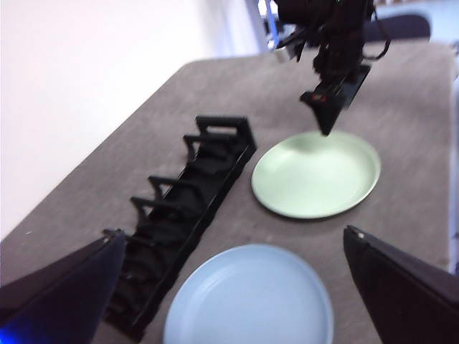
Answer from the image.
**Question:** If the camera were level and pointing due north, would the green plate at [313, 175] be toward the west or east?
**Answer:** east

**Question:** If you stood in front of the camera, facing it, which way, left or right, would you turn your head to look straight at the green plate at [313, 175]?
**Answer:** left

